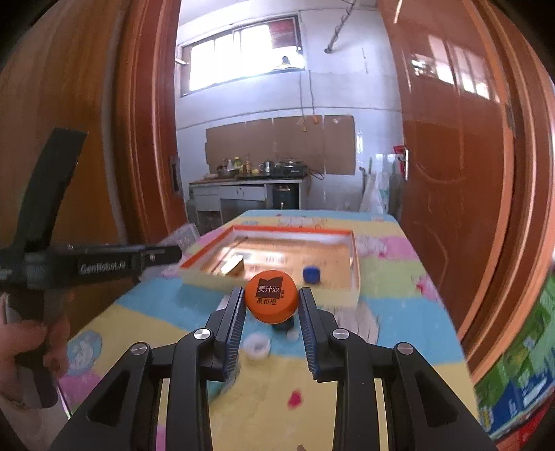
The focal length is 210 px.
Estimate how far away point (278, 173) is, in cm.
188.0
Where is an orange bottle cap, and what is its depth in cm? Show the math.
Position in the image: (271, 294)
Endpoints: (244, 297), (298, 297)
Size in the image = 298 − 244 = 54 px
Actual size ≈ 2.9 cm
Distance = focal length × actual size / size in the image = 210 × 2.9 / 54 = 11.3 cm
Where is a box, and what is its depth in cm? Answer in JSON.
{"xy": [232, 266], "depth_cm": 37.3}
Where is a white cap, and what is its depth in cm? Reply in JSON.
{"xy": [256, 345], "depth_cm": 21.9}
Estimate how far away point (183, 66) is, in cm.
215.6
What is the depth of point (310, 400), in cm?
15.7
